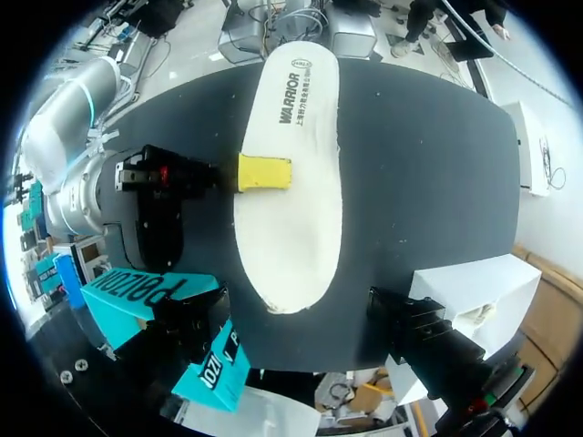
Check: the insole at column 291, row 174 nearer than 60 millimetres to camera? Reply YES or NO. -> NO.
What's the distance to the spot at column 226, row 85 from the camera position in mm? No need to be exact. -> Roughly 248 millimetres from the viewpoint.
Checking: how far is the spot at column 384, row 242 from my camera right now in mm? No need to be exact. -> Roughly 297 millimetres.
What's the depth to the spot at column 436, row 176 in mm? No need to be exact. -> Estimated at 264 millimetres.
